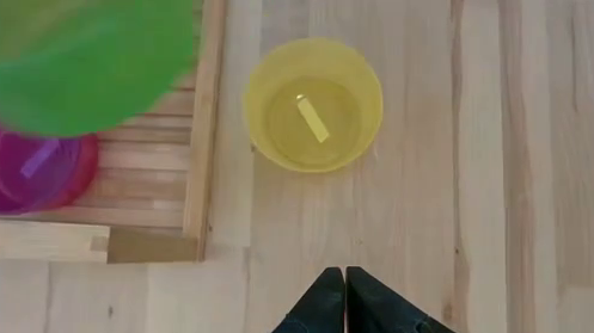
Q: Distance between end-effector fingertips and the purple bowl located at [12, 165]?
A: 38.5 centimetres
